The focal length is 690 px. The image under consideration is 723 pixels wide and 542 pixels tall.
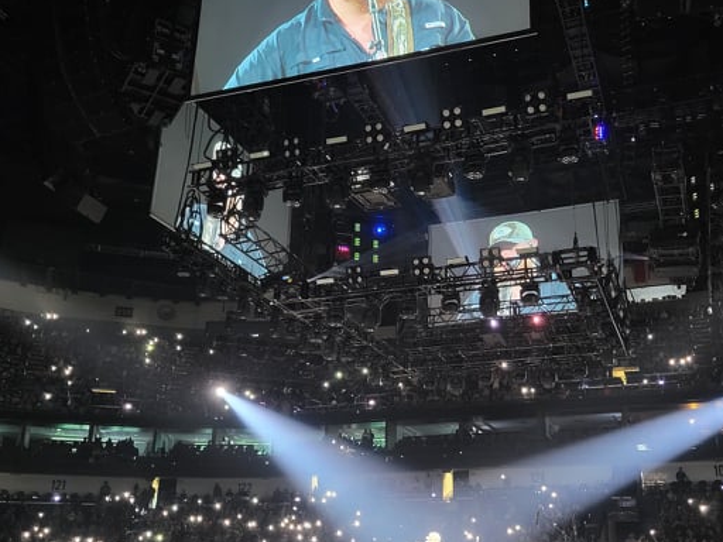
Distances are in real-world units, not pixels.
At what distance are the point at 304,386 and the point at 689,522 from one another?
1383 centimetres

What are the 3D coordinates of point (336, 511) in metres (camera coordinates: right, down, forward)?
(-1.01, 9.89, 27.75)

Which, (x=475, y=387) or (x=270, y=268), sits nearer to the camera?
(x=270, y=268)

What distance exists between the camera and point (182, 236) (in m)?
13.3

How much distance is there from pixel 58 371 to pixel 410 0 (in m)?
25.3

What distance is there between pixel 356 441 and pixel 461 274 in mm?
18312

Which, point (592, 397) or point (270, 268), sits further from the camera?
point (592, 397)

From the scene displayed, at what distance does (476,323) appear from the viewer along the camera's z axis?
1738cm

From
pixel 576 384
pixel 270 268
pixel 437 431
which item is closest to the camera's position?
pixel 270 268

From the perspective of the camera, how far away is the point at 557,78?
47.2 feet

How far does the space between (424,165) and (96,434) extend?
28373 millimetres

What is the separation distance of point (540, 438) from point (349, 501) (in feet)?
28.9

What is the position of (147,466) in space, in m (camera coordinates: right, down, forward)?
(-9.13, 8.40, 29.61)

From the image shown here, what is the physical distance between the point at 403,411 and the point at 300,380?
325 inches

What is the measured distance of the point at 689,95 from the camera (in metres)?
14.6

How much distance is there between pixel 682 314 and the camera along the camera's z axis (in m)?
19.1

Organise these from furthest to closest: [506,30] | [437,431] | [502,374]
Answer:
[437,431] > [502,374] > [506,30]

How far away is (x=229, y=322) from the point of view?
783 inches

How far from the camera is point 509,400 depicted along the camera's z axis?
30346mm

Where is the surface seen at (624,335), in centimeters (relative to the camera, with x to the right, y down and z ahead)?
(657, 160, 1666)

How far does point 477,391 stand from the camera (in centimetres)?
2498

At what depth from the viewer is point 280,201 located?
15350 mm

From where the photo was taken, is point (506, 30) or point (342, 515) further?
point (342, 515)
